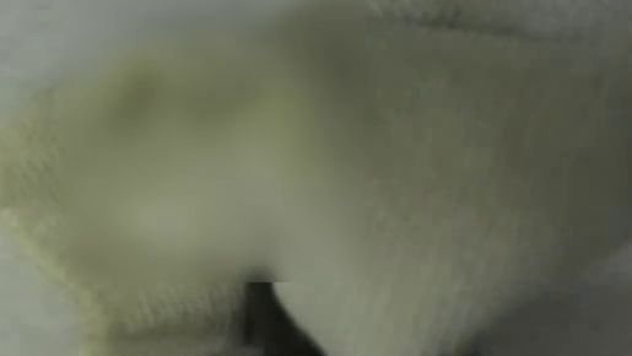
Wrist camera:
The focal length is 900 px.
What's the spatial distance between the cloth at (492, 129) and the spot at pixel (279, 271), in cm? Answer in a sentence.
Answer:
A string stretched from the cloth at (492, 129) to the spot at pixel (279, 271) would measure 4.0 centimeters.
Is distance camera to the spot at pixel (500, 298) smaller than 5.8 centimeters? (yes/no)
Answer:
No
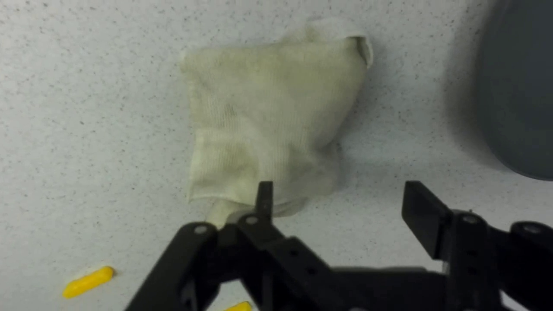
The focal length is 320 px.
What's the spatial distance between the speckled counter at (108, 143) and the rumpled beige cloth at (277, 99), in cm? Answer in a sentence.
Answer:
A string stretched from the speckled counter at (108, 143) to the rumpled beige cloth at (277, 99) would measure 14.3 centimeters.
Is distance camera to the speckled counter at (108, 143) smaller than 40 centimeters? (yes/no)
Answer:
Yes
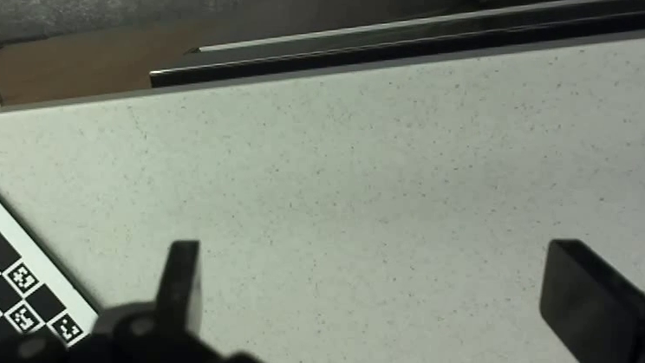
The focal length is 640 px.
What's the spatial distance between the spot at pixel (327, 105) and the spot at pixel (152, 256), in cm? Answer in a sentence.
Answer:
A string stretched from the spot at pixel (327, 105) to the spot at pixel (152, 256) would measure 20.8 centimeters.
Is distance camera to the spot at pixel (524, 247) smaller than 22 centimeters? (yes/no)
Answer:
No
